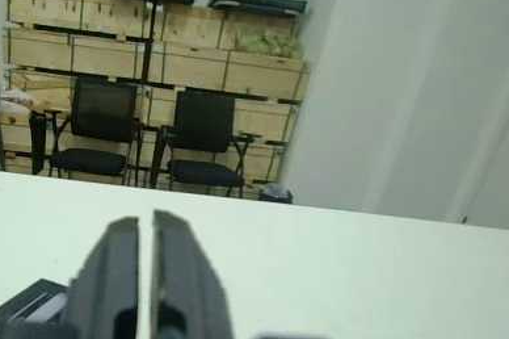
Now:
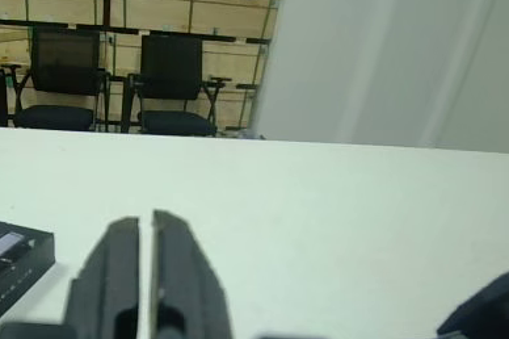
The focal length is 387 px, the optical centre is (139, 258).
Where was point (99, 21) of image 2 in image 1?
[137, 76]
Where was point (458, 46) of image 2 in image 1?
[490, 118]
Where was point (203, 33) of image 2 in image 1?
[237, 92]
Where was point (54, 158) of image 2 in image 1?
[95, 211]
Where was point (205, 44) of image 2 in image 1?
[237, 101]
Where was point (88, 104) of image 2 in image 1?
[121, 150]
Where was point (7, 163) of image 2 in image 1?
[51, 214]
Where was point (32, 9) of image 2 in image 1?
[76, 61]
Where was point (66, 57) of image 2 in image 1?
[104, 106]
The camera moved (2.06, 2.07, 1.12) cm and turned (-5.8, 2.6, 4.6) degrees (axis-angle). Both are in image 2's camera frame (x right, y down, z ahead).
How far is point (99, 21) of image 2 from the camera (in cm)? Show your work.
In image 1: (137, 76)
Lens distortion: small
Without the rotation = (137, 76) rotated by (5.8, -2.6, -4.6) degrees = (102, 27)
Parallax in y = 27 - 21 = 6 px, too small to triangulate
Depth ≈ 206.3 cm
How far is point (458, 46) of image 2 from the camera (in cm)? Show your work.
In image 1: (490, 118)
Lens distortion: too large to triangulate
Depth ≈ 175.4 cm
